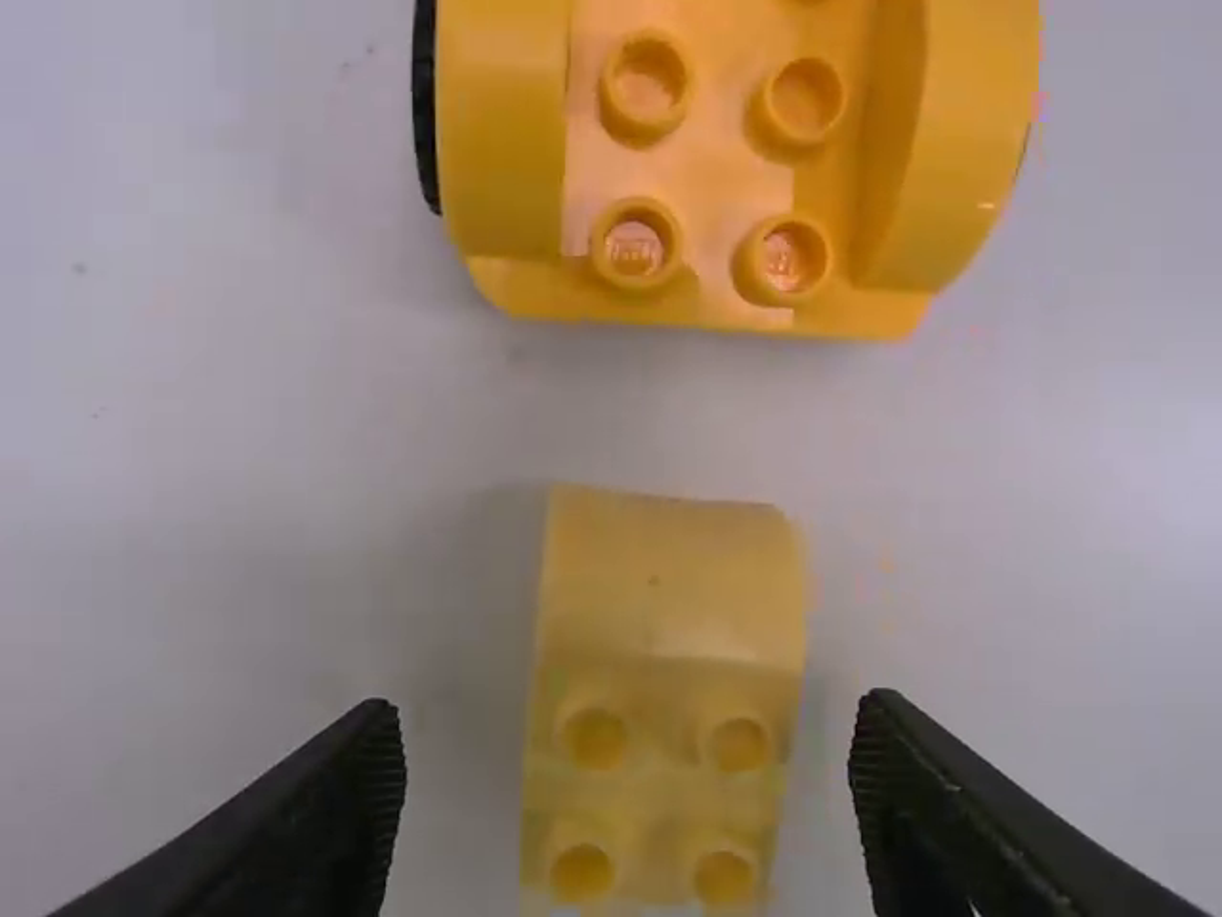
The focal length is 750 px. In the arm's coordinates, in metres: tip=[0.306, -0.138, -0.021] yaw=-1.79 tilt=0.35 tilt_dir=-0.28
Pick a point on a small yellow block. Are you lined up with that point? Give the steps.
Small yellow block: pixel (659, 650)
Spot straight below the gripper: (631, 736)
Gap right in the image ≈ 0.003 m
Gap up in the image ≈ 0.016 m
Image right, in the arm's axes = (cos(yaw), sin(yaw)) = (cos(-1.79), sin(-1.79)) = (-0.217, -0.976)
Image up, in the arm's axes = (-sin(yaw), cos(yaw)) = (0.976, -0.217)
Move = gap right × image right + gap up × image up = 0.003 × (-0.217, -0.976) + 0.016 × (0.976, -0.217) = (0.015, -0.006) m
Goal = tip + move = (0.306, -0.138) + (0.015, -0.006) = (0.321, -0.144) m
Length of the move = √(0.015² + (-0.006)²) = 0.016 m
Lined up (within 0.02 m)? 0.016 < 0.02, so yes
